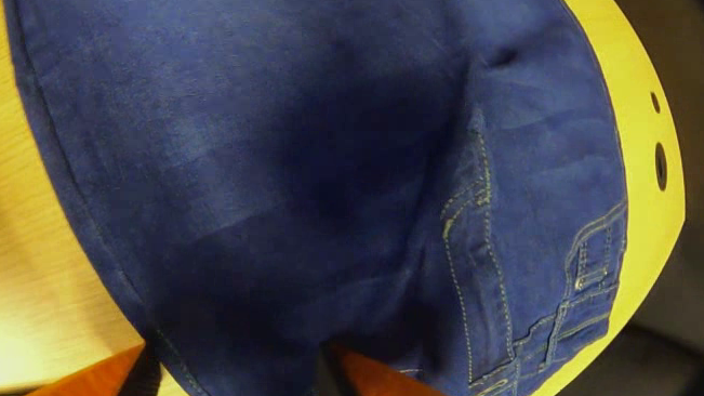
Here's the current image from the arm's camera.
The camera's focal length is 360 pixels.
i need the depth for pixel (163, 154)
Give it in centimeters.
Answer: Along the camera's viewing axis, pixel (163, 154) is 11.3 cm out.
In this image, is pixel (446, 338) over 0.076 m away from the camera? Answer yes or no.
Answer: yes
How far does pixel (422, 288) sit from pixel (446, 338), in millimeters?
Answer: Pixel (422, 288) lies at a distance from pixel (446, 338) of about 32 mm.
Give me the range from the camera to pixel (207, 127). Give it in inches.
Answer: Pixel (207, 127) has a depth from the camera of 4.7 in.
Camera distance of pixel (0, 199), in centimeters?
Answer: Pixel (0, 199) has a depth from the camera of 8.8 cm.
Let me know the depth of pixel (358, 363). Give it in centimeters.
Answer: From where the picture was taken, pixel (358, 363) is about 12.1 cm away.
